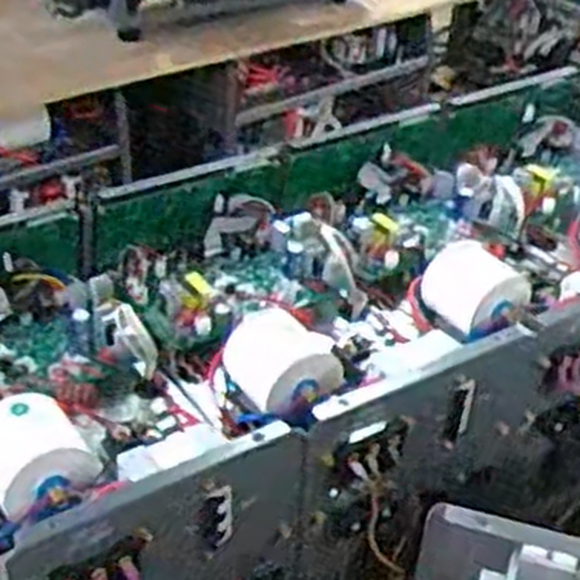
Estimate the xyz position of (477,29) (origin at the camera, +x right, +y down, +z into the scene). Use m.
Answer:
(0.329, -0.454, 1.728)

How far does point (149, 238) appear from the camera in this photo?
87.9 centimetres

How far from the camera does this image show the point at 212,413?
0.755 m

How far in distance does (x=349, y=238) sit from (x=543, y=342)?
229 mm

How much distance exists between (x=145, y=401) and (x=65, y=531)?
22.5cm

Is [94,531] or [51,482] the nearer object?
[94,531]

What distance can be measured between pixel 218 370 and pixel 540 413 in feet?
0.891

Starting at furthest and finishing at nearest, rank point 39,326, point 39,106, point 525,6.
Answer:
point 525,6
point 39,106
point 39,326

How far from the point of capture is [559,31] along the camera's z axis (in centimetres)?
163.8

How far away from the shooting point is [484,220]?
38.70 inches

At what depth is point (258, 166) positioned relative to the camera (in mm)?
934

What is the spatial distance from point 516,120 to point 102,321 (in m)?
0.566

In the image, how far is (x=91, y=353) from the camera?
30.78 inches

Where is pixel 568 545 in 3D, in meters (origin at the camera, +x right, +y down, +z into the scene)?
(0.172, 0.158, 0.586)

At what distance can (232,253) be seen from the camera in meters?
0.923

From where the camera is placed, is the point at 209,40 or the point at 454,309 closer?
the point at 454,309

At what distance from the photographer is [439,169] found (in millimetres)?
1058

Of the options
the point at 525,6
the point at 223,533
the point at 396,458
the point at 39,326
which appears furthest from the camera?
the point at 525,6

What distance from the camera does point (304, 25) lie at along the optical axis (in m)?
1.254

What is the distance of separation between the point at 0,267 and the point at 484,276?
41.9 cm

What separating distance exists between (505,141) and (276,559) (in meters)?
0.607

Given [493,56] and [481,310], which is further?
[493,56]

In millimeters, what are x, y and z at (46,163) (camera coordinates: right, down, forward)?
(-269, -139, 1067)
